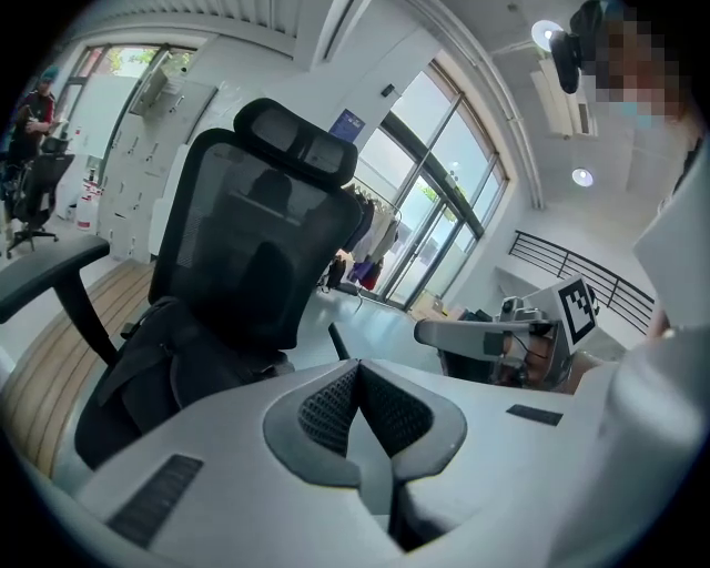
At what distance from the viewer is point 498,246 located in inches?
145.64

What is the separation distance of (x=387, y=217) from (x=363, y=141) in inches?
39.13

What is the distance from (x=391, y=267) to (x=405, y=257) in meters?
0.33

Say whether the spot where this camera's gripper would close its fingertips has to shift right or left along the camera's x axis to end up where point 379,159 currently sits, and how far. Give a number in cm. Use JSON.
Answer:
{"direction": "right", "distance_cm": 34.6}

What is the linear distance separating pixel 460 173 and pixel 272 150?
12.158 ft

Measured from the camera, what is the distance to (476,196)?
3065mm

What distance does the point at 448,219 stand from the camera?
3.07m

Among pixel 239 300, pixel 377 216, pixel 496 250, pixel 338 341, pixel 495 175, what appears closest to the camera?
pixel 338 341

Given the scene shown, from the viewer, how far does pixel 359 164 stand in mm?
2088

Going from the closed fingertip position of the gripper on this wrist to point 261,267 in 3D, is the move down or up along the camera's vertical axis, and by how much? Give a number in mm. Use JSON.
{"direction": "up", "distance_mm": 85}

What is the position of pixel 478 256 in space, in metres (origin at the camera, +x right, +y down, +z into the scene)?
(3.005, -0.553, 3.557)

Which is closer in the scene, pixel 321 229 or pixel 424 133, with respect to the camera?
pixel 321 229

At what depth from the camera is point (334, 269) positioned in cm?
219.3

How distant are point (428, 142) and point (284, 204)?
10.055 feet

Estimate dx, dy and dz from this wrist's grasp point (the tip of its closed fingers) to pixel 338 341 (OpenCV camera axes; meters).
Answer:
(-0.042, 0.070, 0.212)

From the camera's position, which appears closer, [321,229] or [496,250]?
[321,229]

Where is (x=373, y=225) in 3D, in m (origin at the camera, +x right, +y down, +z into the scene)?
(0.216, -0.668, 2.022)

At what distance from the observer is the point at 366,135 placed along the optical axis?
164.2cm

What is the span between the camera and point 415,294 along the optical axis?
3.57 metres

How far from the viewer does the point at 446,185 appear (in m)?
2.65

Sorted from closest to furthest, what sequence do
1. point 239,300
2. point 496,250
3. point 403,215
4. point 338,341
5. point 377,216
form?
1. point 338,341
2. point 239,300
3. point 377,216
4. point 403,215
5. point 496,250

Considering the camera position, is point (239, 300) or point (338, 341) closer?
point (338, 341)

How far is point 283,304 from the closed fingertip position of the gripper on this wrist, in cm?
42.3

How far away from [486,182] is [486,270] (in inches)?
88.86

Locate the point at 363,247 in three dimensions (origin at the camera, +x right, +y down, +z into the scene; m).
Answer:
(0.094, -0.401, 2.105)

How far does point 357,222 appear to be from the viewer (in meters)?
0.51

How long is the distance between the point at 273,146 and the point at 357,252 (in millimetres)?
1801
